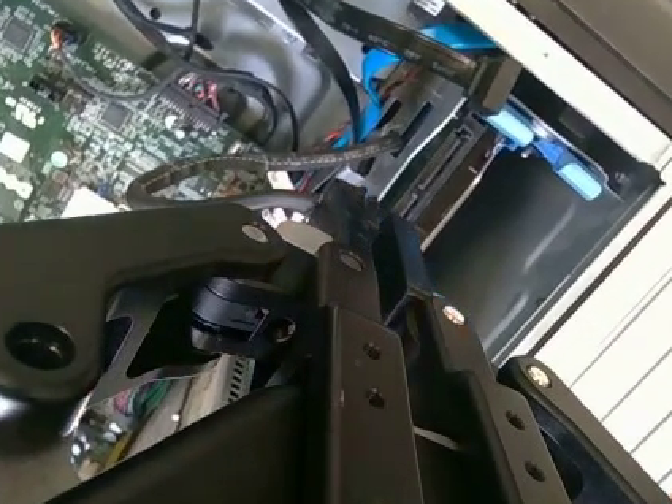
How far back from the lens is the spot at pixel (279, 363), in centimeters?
Its depth is about 11.2 cm.
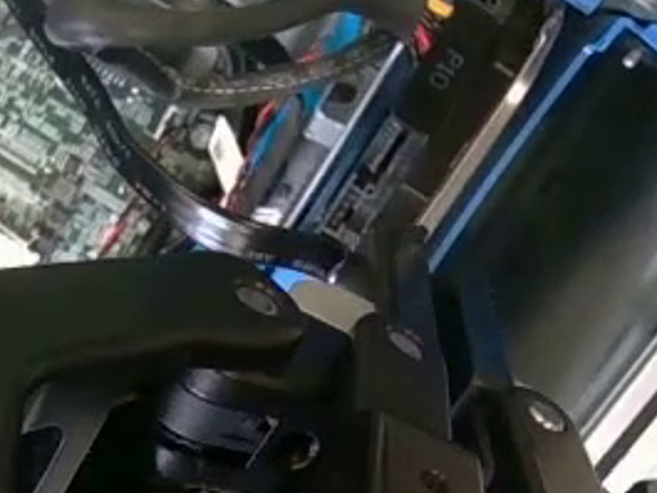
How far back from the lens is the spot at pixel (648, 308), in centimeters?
Its depth is about 19.5 cm.
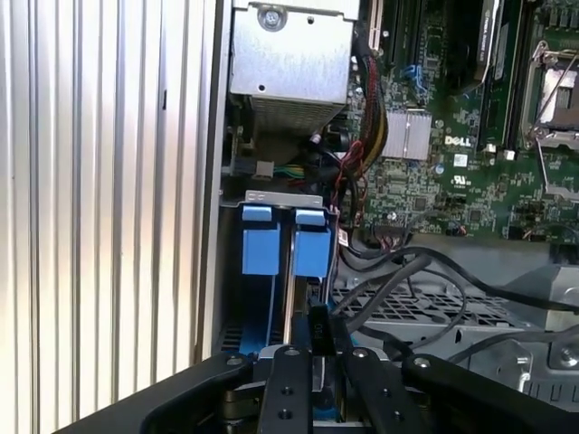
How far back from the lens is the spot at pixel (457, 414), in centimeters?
Its depth is about 9.1 cm.
